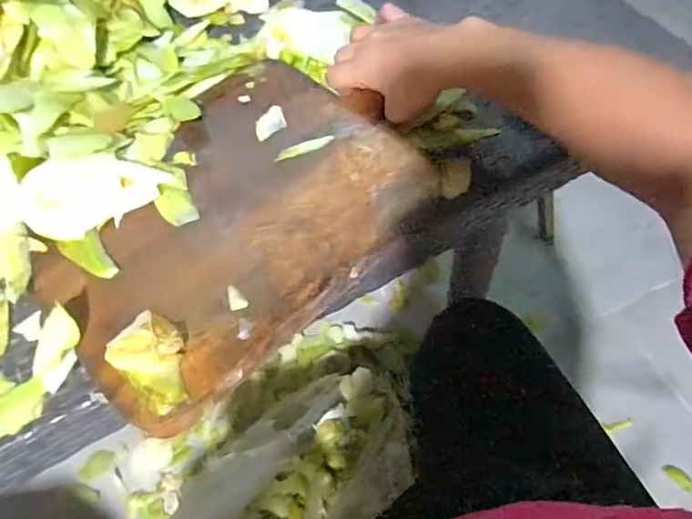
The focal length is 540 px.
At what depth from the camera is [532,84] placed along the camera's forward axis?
0.36 metres

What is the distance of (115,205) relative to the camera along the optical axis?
16.36 inches

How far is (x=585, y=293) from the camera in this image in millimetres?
1087

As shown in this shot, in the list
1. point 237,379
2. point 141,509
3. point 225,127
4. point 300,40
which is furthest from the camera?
point 141,509

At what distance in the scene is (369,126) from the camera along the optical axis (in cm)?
44.9

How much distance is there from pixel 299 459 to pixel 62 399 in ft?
1.36

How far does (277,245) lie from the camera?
38.5 cm

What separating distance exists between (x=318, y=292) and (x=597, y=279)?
2.840 feet

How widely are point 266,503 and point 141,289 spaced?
43.9 centimetres

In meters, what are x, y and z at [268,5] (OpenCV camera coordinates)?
(-0.085, -0.276, 0.587)

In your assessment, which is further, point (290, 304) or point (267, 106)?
point (267, 106)

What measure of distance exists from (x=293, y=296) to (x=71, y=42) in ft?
1.13

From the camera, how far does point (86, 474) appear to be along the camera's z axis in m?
1.08

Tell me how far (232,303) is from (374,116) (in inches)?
7.94

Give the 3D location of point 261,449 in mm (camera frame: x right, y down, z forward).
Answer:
(-109, 247, 702)

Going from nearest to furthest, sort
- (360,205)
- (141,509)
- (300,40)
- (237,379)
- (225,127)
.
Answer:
1. (237,379)
2. (360,205)
3. (225,127)
4. (300,40)
5. (141,509)

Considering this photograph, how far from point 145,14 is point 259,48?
0.14m

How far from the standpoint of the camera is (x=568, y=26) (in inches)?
21.37

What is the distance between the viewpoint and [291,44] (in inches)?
20.36

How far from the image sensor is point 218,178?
43.1cm

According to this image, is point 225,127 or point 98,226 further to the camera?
point 225,127

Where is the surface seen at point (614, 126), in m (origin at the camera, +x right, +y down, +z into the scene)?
(0.161, -0.080, 0.323)

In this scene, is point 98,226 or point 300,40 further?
point 300,40
